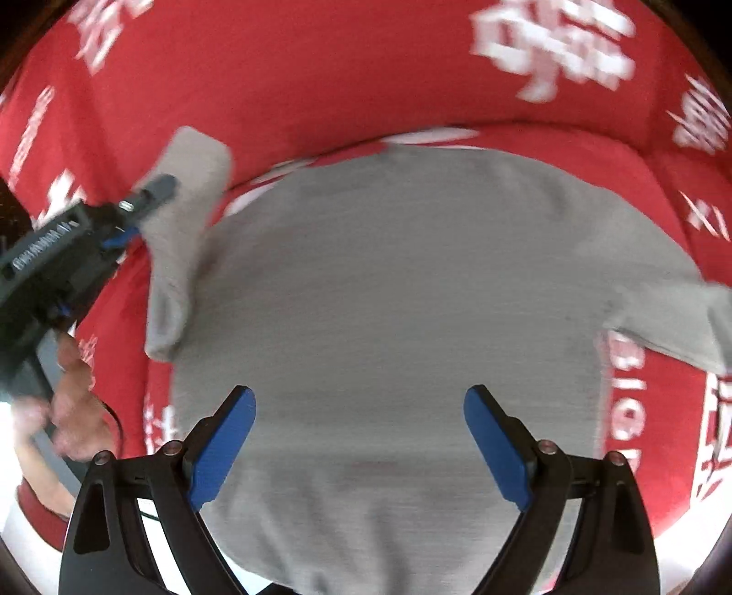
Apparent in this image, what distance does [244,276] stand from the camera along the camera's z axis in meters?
0.270

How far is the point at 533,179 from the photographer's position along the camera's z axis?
204 millimetres

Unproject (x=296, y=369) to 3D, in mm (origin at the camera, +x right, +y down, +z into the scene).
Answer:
(-50, 46, 220)

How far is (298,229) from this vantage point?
10.48 inches

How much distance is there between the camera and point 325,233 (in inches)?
9.99

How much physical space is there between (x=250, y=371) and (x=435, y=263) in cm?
18.1

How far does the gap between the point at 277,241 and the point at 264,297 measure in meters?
0.061

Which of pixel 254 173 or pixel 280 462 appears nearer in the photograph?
pixel 280 462

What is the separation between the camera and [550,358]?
16.1 centimetres

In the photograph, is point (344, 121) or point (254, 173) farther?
point (254, 173)

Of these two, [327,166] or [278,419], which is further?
[327,166]

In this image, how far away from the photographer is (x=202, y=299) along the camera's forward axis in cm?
28.5

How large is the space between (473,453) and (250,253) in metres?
0.273

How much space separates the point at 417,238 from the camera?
0.221 meters

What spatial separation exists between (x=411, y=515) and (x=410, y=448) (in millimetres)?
52

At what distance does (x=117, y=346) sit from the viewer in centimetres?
36.4

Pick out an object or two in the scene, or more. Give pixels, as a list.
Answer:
- sleeve (182,219)

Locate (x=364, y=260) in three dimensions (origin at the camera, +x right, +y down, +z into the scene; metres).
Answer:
(0.005, -0.042, 0.230)
